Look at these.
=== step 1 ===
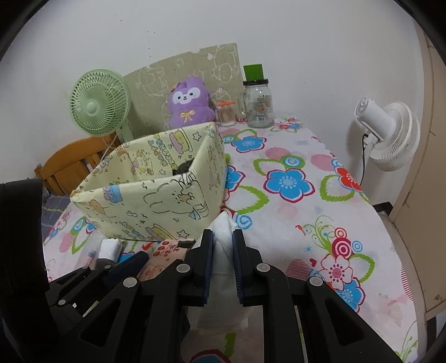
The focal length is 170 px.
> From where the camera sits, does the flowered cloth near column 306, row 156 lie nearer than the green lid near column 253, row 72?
Yep
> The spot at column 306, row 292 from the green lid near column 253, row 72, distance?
0.476 meters
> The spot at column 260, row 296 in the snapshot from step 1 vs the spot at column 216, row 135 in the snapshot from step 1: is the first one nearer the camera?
Yep
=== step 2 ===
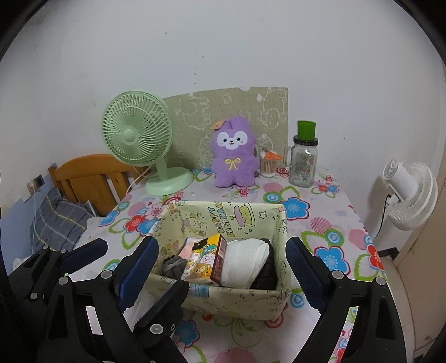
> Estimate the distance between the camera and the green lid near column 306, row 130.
0.391 meters
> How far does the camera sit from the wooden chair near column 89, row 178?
0.747 meters
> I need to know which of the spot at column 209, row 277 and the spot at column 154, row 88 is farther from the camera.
The spot at column 154, row 88
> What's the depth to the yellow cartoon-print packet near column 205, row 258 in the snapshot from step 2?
0.207 meters
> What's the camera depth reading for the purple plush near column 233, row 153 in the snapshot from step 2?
0.479 meters
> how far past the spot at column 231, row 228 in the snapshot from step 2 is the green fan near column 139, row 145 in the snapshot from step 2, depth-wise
0.097 meters
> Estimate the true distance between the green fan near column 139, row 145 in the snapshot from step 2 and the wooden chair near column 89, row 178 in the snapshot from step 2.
0.635 meters
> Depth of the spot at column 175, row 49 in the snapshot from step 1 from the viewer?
0.424 meters
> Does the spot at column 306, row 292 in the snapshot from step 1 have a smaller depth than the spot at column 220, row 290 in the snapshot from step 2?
Yep
